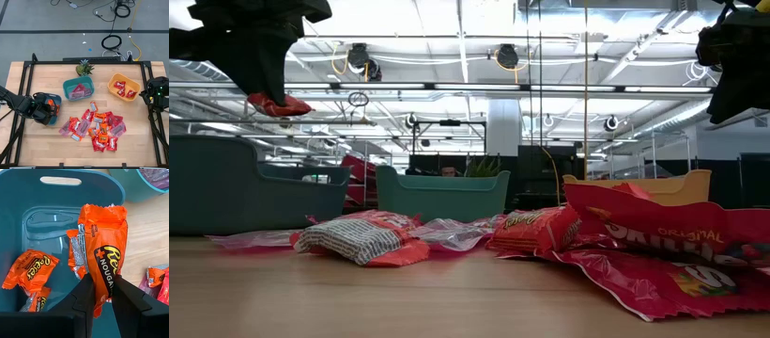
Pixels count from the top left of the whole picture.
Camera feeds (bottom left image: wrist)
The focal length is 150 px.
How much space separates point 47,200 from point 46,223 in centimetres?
3.3

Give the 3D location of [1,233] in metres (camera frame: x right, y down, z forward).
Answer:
(-0.093, -0.022, 0.171)

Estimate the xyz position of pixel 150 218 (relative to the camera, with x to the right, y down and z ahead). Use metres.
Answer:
(0.118, -0.062, 0.266)

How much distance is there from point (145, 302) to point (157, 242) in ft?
0.758

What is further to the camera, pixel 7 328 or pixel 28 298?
pixel 28 298

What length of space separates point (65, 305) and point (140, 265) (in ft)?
0.733

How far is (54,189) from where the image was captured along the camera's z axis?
0.195m

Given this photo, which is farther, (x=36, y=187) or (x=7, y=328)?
(x=36, y=187)

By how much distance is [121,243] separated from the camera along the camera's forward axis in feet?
0.308

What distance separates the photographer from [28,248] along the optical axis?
0.224 m

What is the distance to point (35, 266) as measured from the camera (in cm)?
20.0

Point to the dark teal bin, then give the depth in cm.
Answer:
(6, 225), 18.2 cm

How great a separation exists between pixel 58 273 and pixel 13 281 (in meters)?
0.067

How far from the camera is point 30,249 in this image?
0.219 meters

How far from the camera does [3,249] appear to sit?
0.176 meters

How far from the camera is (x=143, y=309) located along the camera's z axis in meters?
0.059

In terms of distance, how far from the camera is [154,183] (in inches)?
10.03
